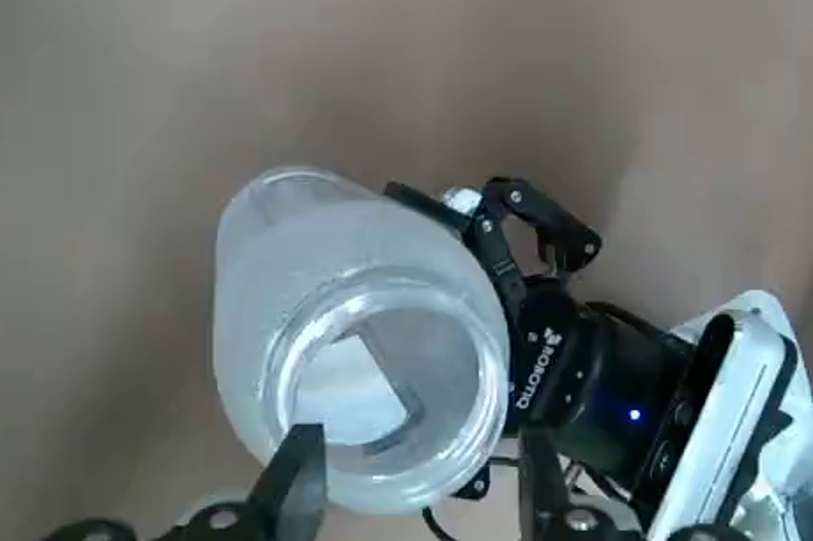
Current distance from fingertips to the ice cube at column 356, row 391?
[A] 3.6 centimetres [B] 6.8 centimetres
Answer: [A]
